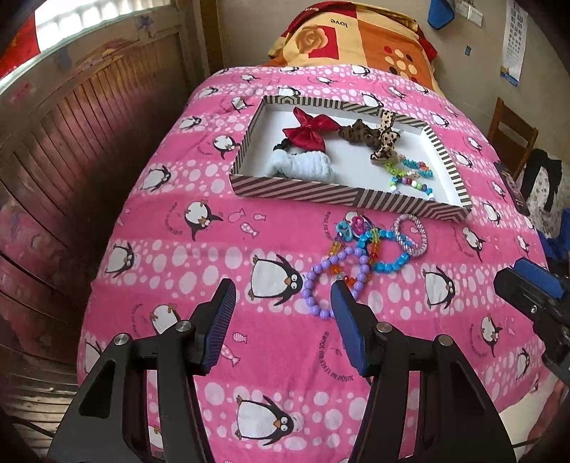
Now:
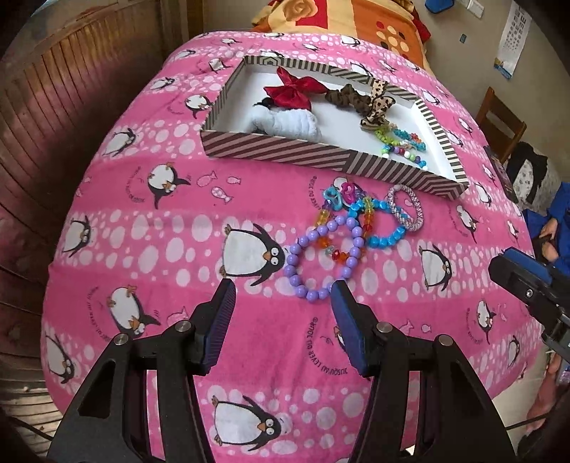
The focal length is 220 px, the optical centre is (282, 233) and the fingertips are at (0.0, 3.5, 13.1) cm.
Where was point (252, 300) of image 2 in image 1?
[274, 317]
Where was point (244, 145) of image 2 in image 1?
[268, 187]
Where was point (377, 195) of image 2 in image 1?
[384, 225]
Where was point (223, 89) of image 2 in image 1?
[246, 133]
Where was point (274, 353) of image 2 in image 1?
[291, 361]
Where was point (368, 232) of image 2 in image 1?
[374, 260]
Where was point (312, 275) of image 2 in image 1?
[325, 296]
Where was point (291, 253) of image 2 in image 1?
[308, 278]
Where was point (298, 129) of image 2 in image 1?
[312, 172]
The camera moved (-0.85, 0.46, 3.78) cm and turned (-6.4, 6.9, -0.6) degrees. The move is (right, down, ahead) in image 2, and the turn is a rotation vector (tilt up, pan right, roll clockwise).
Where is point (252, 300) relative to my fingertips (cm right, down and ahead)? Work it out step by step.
Same point in image 1: (274, 317)
Lens distortion: too large to triangulate
Depth by eye ≈ 16.1 cm
Right of the camera ≈ -2.3 cm
Down from the camera ≈ 5.1 cm
Offset = (right, down, depth) − fingertips = (-2.3, 5.1, 16.1) − (0.0, 3.5, 13.1) = (-2.3, 1.6, 3.0) cm
If I closed now, would that point be between the fingertips? no
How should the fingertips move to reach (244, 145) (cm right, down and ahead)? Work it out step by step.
Same point in image 1: (268, 187)
Lens distortion: too large to triangulate
Depth by eye ≈ 19.7 cm
Right of the camera ≈ -3.6 cm
Down from the camera ≈ -8.4 cm
Offset = (right, down, depth) − fingertips = (-3.6, -8.4, 19.7) − (0.0, 3.5, 13.1) = (-3.6, -11.9, 6.6) cm
If I closed now, would that point be between the fingertips? no
